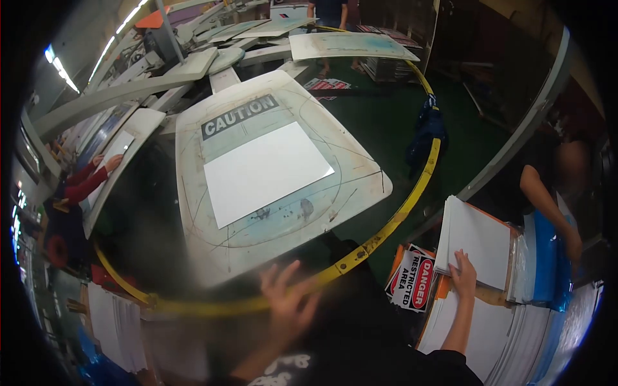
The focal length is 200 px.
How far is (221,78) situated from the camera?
921mm

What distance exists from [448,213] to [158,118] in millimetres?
1448

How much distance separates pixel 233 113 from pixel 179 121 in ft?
1.073

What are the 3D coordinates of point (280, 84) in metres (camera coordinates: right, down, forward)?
(-0.149, -0.512, 0.786)

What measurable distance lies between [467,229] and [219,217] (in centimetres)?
76.8

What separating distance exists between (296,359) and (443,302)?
43.2 centimetres

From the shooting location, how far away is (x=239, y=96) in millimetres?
776

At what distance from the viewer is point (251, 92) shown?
30.73 inches

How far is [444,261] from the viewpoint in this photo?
1.516 feet

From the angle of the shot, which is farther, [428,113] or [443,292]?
[428,113]

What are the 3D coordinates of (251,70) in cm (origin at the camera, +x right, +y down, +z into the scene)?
(-59.3, -121.3, 154.4)

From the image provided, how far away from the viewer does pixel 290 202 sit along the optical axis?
514 millimetres

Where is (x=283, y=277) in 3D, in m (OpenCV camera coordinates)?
(-0.047, 0.128, 0.294)

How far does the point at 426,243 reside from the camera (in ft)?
4.962

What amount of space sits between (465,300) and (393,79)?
2.379m

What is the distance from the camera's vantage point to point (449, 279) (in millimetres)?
447

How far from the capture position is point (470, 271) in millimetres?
372

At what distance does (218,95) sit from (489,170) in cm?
113.0

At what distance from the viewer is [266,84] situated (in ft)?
2.632
